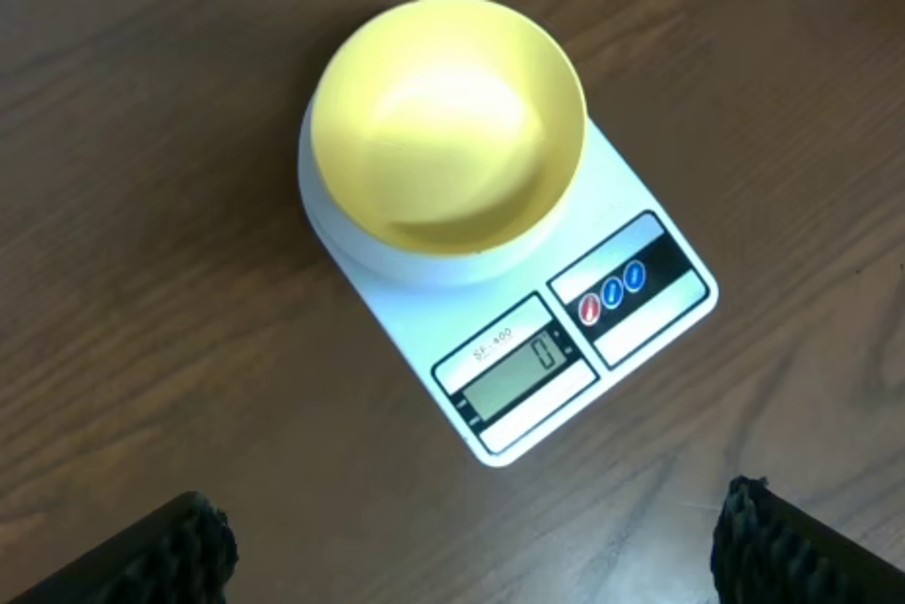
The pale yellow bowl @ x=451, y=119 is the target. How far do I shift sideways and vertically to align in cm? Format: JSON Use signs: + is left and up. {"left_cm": 1.1, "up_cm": 1.6}
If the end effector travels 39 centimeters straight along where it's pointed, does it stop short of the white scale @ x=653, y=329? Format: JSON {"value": false}
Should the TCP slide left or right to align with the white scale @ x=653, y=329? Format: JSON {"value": "right"}
